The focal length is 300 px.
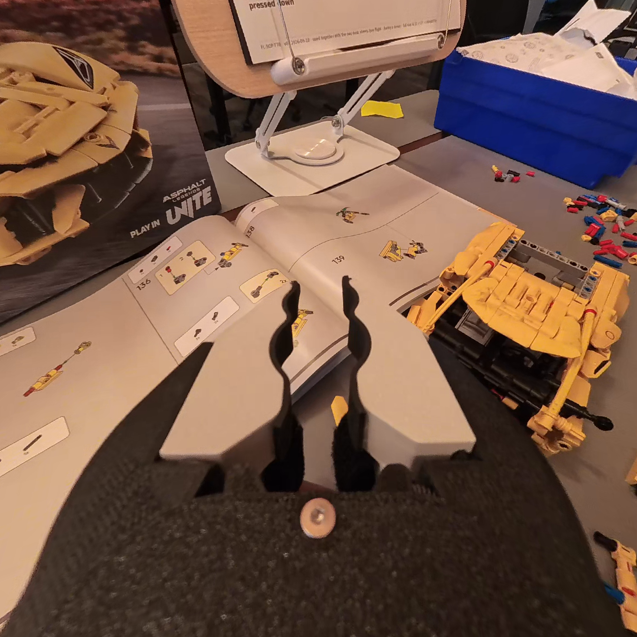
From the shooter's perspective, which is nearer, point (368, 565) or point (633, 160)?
point (368, 565)

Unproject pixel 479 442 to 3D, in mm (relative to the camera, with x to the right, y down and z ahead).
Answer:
(35, 27, 65)

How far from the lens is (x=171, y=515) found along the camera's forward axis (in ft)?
0.17

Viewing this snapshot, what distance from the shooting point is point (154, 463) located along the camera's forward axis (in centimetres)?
6.3

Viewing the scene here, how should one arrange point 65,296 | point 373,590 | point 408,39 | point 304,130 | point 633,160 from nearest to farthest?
point 373,590 → point 65,296 → point 408,39 → point 633,160 → point 304,130

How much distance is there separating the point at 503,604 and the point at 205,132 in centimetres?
231.6

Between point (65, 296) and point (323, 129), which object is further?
point (323, 129)

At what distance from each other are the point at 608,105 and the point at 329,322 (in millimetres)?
424

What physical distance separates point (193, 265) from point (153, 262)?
0.04m

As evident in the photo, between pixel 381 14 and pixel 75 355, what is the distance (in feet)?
1.35

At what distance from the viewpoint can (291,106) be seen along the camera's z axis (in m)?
2.24

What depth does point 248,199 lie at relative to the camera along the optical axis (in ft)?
1.20

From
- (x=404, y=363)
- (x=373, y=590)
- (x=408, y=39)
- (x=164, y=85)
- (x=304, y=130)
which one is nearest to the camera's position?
(x=373, y=590)

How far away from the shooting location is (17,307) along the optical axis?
0.25 metres

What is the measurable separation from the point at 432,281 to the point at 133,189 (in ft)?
0.92

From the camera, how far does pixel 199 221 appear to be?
280 mm

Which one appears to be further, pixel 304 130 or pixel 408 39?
pixel 304 130

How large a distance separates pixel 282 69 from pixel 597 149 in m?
0.40

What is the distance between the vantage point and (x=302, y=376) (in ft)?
0.64

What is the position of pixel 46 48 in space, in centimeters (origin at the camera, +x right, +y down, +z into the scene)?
(-17.1, -17.1, 18.7)

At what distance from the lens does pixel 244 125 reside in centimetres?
197.5

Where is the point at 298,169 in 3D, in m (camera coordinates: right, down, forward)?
(-0.026, -0.205, 0.405)

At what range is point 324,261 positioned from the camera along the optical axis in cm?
26.2
